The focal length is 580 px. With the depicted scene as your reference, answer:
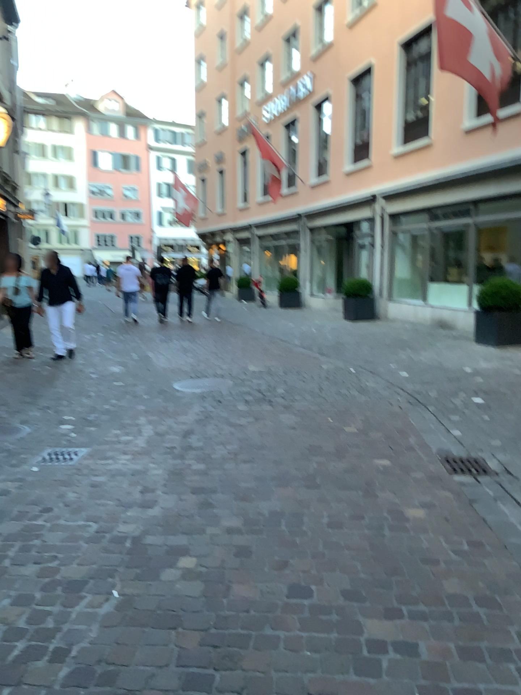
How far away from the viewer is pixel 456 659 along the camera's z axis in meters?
1.92

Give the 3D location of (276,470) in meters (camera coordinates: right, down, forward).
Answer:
(0.12, 0.86, 3.83)

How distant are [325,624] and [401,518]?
1102 mm

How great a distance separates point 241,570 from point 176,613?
1.35 feet

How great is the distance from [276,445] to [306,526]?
1.32 m

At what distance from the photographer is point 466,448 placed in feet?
14.1

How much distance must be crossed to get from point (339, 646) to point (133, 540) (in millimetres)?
1219

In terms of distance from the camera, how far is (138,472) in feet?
12.4

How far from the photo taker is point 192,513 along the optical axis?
3.13m

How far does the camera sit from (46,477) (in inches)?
147

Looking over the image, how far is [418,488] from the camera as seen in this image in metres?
3.56

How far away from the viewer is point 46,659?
193 centimetres

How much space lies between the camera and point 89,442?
449 cm

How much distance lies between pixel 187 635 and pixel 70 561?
82 centimetres

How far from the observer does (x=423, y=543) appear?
2822 millimetres

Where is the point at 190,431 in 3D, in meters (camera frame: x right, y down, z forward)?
(-0.56, 0.74, 4.63)

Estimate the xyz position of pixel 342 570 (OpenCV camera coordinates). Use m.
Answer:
(0.37, 1.02, 2.55)
